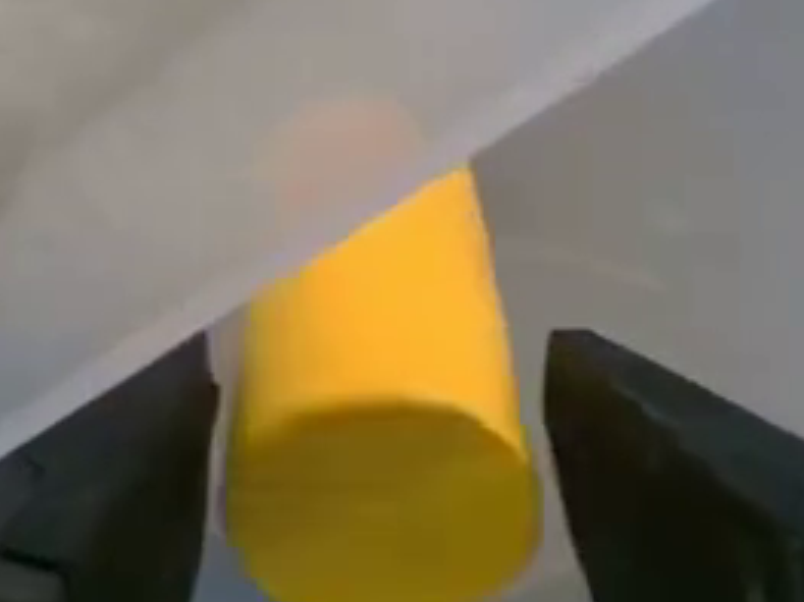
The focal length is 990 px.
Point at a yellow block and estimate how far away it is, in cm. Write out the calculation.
Position in the image: (383, 481)
Endpoints: (234, 438), (513, 382)
Size in the image = sqrt((513 - 234)^2 + (438 - 382)^2) = 285 px
Real size ≈ 2.4 cm
Depth = focal length * real size / size in the image = 990 * 2.4 / 285 = 8.3 cm
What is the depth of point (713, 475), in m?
0.07
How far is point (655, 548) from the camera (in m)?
0.08
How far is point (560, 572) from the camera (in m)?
0.19
